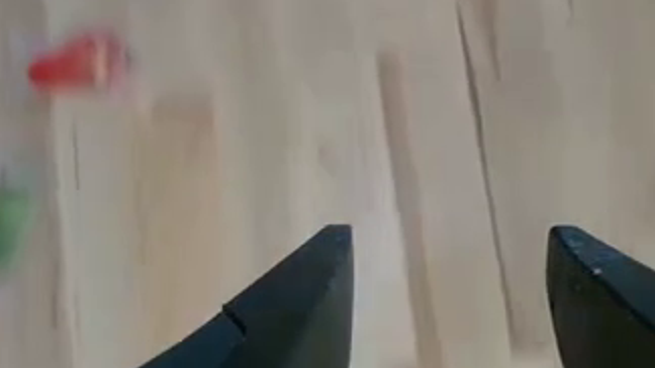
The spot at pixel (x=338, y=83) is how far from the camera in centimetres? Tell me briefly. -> About 33.0 cm from the camera.
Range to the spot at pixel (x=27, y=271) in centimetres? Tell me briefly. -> About 36.4 cm from the camera.
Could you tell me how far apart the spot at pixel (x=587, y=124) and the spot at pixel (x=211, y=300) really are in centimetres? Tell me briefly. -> 20.3 cm or so.
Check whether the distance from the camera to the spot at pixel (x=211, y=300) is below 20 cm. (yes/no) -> no
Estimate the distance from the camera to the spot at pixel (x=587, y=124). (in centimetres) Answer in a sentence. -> That's 29.9 cm.
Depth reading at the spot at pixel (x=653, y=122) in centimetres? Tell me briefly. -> Depth: 29.2 cm.
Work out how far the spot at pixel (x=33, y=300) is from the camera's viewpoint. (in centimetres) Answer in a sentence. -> Its depth is about 36.2 cm.
